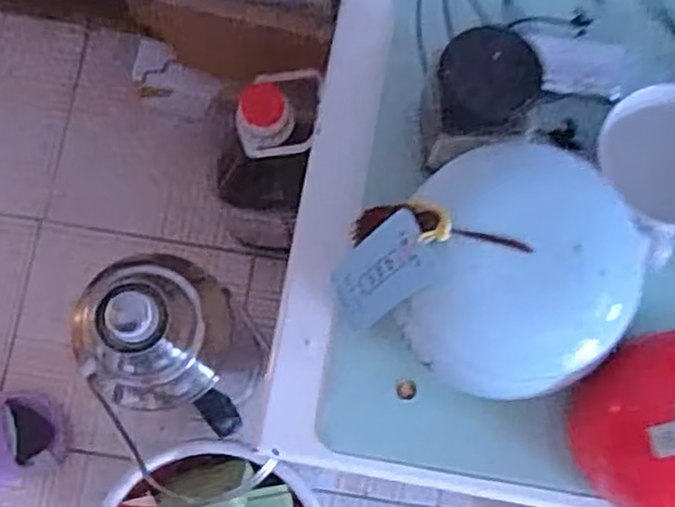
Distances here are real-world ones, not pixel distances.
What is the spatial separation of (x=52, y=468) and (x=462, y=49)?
74.2cm

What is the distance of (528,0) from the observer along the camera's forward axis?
0.64m

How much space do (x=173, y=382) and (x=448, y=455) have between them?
0.27 meters

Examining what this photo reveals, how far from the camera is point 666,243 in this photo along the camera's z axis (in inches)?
21.08

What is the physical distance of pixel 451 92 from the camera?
528 millimetres

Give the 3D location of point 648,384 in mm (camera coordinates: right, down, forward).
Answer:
(213, 90, 500)

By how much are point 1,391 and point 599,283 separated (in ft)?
2.61

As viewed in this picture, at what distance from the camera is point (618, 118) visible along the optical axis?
1.843 ft

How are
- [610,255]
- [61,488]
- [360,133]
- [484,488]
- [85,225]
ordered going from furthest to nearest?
1. [85,225]
2. [61,488]
3. [360,133]
4. [484,488]
5. [610,255]

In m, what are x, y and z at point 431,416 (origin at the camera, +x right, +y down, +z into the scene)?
(0.072, 0.125, 0.559)

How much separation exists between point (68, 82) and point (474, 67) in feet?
2.43

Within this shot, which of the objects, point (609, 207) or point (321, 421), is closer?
point (609, 207)

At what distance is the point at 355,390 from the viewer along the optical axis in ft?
1.86

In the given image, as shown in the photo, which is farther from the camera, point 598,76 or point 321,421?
point 598,76

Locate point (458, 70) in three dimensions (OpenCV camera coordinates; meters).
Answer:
(0.084, -0.125, 0.525)

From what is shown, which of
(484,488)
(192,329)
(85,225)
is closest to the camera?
(484,488)

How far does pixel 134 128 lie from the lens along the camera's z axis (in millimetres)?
1078

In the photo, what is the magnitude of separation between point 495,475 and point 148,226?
66.2 cm

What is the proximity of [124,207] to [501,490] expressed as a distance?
705 millimetres

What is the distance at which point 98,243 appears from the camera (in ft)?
3.42

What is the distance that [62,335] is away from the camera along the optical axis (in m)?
1.01

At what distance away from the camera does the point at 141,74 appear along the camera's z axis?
0.94 metres

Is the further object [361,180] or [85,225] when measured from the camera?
[85,225]
